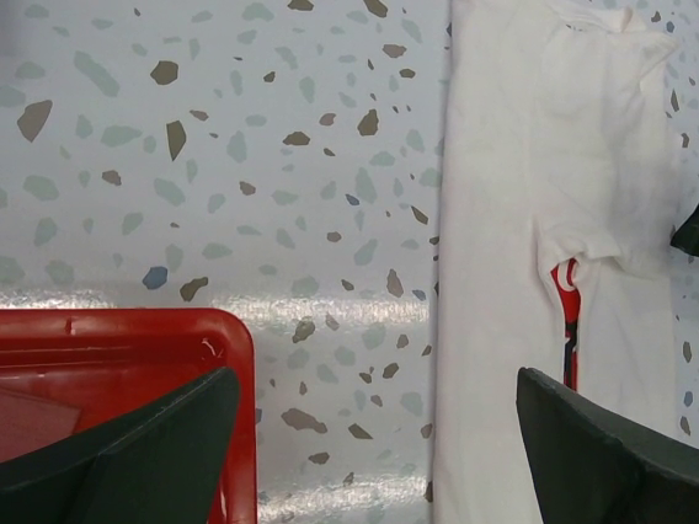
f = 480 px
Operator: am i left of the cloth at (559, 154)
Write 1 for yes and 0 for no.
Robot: 1
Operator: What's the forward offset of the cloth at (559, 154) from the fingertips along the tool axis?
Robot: about 0.306 m
